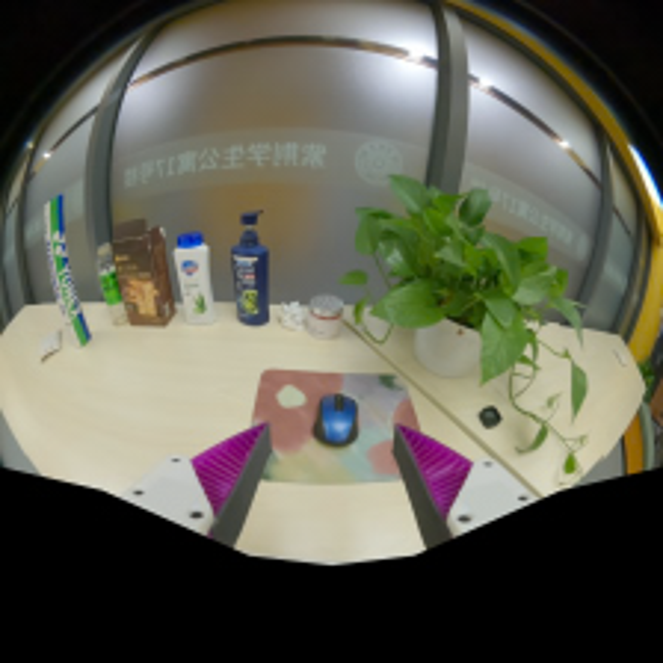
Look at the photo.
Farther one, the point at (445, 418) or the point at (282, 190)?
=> the point at (282, 190)
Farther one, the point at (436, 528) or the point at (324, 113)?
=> the point at (324, 113)
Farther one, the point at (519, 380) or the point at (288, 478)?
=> the point at (519, 380)
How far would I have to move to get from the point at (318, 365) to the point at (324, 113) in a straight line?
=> roughly 581 mm
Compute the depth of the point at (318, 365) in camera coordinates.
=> roughly 474 mm
